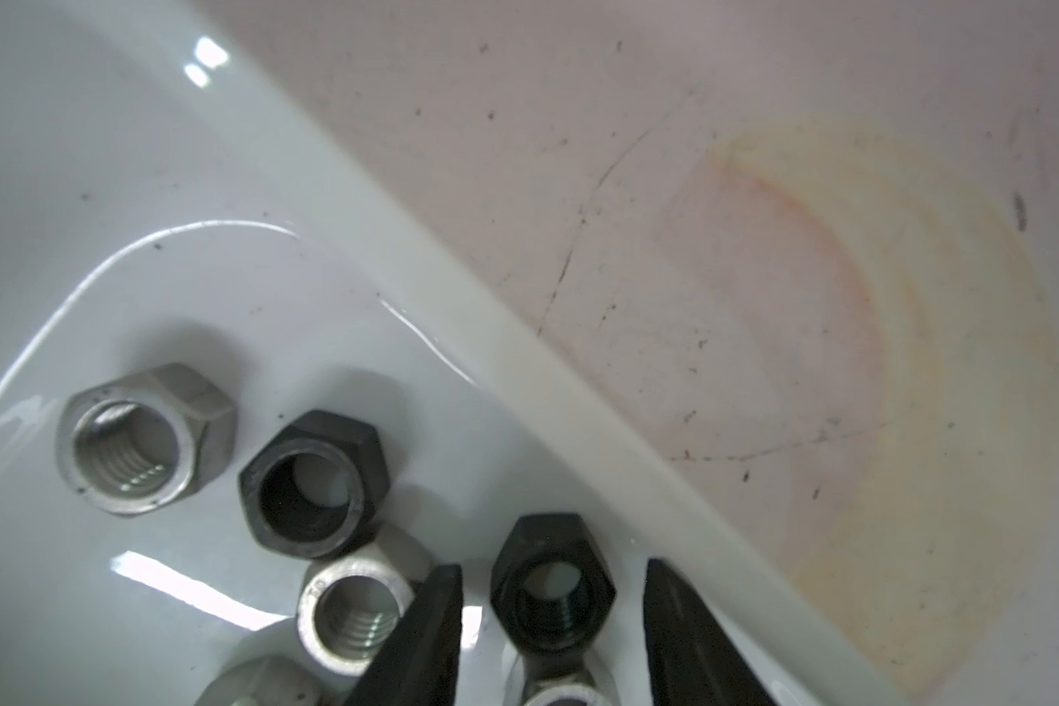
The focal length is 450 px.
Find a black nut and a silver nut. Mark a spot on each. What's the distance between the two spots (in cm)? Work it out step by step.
Black nut: at (304, 527), depth ≈ 9.0 cm
Silver nut: at (145, 438), depth ≈ 8.9 cm
Difference across the image ≈ 3.5 cm
Depth difference = 9.0 - 8.9 = 0.1 cm
Straight-line distance = √(difference across the image² + depth difference²) = √(3.5² + 0.1²) = 3.5 cm
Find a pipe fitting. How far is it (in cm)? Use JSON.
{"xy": [358, 591], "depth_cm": 9.8}
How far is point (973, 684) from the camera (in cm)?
12.2
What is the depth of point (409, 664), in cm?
6.7
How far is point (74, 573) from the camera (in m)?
0.093
